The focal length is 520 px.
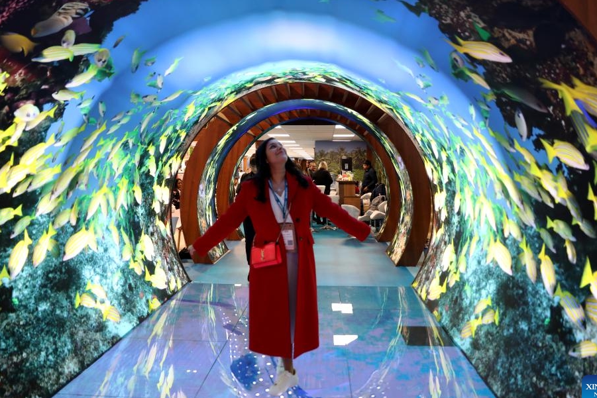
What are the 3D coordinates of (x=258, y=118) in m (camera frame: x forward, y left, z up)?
(11.21, 0.87, 1.72)

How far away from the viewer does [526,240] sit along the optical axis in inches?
132

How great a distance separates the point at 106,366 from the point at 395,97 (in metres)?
3.91

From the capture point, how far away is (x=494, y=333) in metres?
3.84

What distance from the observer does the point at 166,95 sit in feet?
17.0

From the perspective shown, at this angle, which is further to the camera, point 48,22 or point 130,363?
point 130,363

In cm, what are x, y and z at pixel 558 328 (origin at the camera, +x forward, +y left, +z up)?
(288, -145, -72)

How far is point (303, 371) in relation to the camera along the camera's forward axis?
13.4 feet

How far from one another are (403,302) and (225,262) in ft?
13.0

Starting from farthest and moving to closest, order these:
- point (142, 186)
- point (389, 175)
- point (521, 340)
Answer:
point (389, 175), point (142, 186), point (521, 340)

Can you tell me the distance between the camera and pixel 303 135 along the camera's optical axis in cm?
2474

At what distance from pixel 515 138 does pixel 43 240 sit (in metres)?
3.27

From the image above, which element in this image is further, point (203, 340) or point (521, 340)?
point (203, 340)

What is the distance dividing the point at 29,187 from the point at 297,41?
2.45m

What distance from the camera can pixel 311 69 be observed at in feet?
20.0

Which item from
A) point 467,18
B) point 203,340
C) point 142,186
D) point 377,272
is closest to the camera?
point 467,18

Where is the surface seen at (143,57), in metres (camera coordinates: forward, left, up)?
(4.00, 1.18, 1.08)

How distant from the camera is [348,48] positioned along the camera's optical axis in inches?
177

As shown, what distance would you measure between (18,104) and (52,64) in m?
0.30

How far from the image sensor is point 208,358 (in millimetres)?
4359

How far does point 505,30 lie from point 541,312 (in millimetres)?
1673

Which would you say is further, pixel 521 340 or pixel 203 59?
pixel 203 59

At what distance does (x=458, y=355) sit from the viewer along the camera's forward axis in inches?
173
